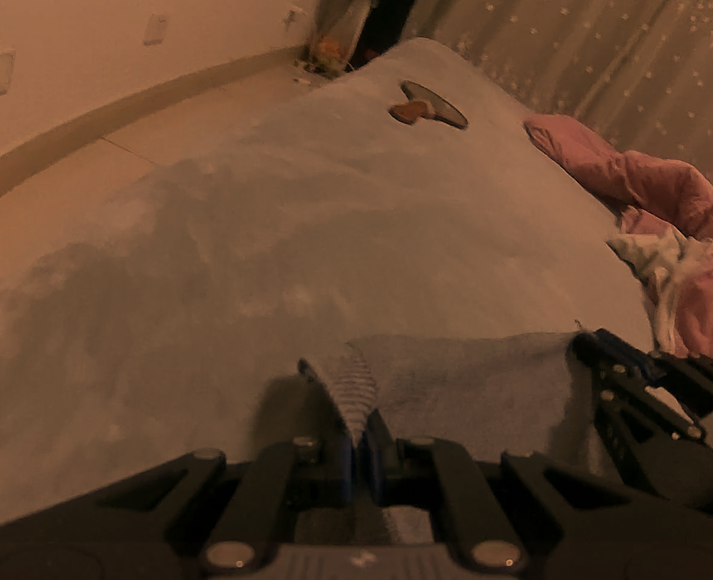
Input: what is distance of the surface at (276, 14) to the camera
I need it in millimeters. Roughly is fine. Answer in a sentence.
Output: That's 1571 millimetres.
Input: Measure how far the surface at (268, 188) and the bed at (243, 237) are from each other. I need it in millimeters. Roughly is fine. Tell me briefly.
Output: ~57 millimetres
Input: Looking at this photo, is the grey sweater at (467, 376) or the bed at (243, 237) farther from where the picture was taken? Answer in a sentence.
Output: The bed, it's more distant.
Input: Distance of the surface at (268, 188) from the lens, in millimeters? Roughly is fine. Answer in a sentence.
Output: It's roughly 282 millimetres from the lens.
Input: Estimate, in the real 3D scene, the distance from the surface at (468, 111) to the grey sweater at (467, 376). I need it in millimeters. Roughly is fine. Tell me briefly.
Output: Approximately 749 millimetres.
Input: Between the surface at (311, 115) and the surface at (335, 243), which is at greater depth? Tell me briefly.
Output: The surface at (311, 115), by depth.
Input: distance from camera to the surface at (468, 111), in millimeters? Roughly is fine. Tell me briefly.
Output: Roughly 816 millimetres.
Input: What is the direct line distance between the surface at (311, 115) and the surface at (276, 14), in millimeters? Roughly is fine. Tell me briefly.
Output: Best guess: 1528 millimetres.
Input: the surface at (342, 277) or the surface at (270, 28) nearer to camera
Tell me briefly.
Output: Looks like the surface at (342, 277).
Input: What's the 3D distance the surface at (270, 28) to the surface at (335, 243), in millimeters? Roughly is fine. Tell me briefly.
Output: Close to 1720 millimetres.
